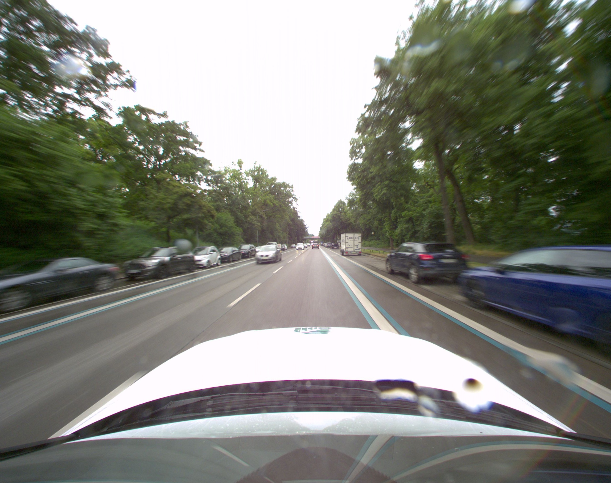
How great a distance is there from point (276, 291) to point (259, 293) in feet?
1.91

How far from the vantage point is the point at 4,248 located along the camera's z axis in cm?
892

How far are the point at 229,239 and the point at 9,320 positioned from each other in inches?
940

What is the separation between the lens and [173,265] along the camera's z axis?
40.0 feet

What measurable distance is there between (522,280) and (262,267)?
41.8 ft

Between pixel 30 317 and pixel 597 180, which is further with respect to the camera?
pixel 597 180

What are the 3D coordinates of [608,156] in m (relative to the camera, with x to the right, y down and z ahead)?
(11.47, -3.16, 8.78)

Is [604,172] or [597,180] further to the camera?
[597,180]

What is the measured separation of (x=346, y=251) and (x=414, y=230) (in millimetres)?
10323

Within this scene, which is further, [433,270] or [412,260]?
[412,260]

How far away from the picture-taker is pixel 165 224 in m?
18.4

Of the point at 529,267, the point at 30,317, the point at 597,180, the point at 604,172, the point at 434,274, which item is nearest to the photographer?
the point at 529,267

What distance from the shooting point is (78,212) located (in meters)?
10.4

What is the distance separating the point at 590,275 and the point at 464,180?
15020 mm

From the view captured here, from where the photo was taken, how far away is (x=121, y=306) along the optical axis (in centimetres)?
581

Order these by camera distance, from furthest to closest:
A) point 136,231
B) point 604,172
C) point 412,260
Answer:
point 136,231 > point 604,172 > point 412,260

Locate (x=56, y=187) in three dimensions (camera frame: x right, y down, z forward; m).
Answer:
(-11.18, -2.30, 10.11)

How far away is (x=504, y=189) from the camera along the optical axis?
42.8ft

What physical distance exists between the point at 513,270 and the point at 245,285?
7200 mm

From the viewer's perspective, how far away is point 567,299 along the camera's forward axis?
327 centimetres

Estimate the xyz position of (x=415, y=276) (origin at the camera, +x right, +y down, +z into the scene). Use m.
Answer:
(3.79, 1.27, 8.23)

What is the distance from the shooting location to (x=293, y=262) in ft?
56.8

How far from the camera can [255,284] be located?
836 cm
